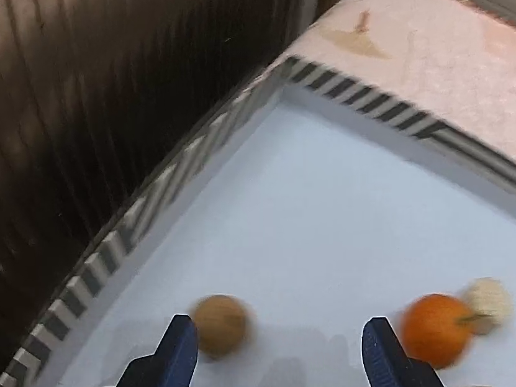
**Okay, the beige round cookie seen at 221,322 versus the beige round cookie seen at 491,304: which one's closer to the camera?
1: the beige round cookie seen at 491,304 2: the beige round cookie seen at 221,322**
2

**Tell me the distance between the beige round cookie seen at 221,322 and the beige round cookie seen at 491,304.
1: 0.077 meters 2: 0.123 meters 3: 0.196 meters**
2

